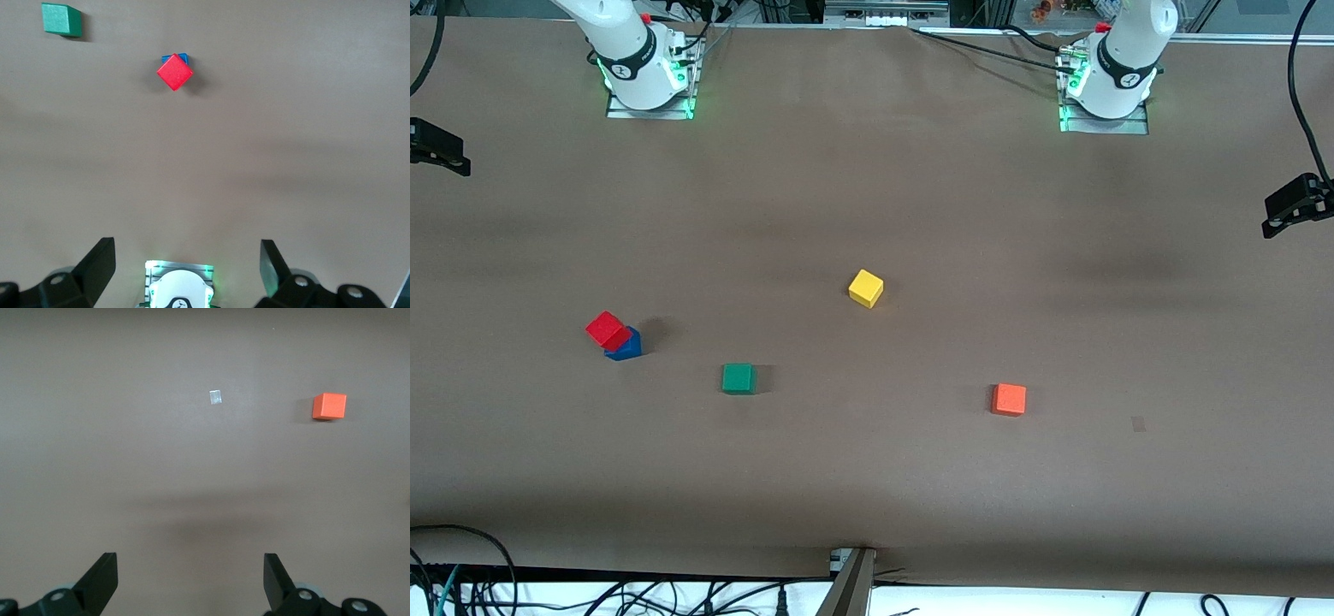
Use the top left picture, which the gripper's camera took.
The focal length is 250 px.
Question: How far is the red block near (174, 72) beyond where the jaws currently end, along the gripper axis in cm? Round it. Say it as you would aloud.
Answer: Thirty-one centimetres.

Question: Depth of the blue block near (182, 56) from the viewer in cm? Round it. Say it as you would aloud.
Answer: Forty-nine centimetres.

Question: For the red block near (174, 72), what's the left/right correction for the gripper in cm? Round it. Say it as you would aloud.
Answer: Left by five centimetres.

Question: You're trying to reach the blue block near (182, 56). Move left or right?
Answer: Left.

